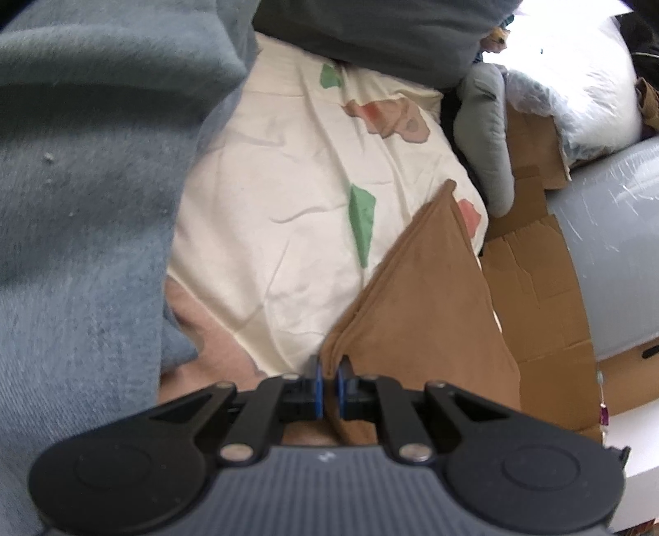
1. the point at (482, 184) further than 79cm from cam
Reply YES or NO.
NO
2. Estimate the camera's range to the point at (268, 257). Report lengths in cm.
~15.1cm
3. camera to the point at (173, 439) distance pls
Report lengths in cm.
~5.9cm
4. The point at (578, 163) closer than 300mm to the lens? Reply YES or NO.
NO
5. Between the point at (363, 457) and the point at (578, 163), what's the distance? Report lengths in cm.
~74.5cm
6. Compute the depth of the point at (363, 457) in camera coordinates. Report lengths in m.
~0.059m
